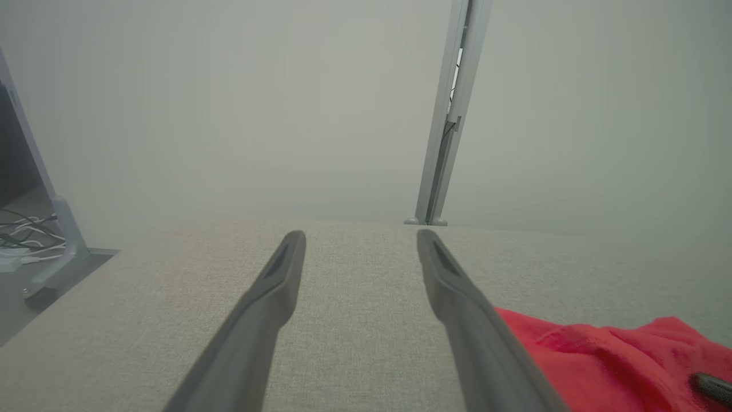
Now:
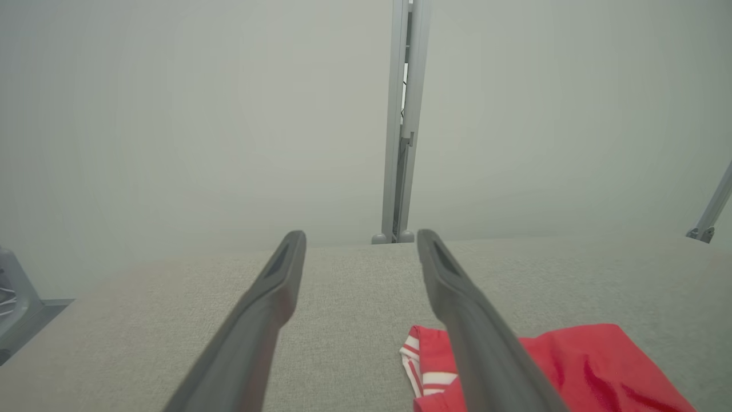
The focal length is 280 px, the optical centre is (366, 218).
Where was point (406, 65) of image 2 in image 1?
[461, 49]
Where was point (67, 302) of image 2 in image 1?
[111, 252]
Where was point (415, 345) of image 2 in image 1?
hidden
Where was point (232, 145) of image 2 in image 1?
[279, 114]
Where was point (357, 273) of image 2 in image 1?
[399, 246]
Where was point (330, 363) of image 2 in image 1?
[376, 323]
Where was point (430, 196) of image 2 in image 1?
[469, 184]
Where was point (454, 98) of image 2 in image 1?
[507, 84]
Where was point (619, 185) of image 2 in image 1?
[670, 193]
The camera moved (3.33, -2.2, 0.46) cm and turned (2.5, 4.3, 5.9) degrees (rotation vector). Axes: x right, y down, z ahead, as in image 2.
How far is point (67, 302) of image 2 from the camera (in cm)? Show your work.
Match in image 1: (111, 252)
Lens distortion: too large to triangulate
Depth by eye ~ 75.7 cm
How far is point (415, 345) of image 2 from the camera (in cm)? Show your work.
Match in image 1: hidden, so can't triangulate
Depth by eye ~ 24.7 cm
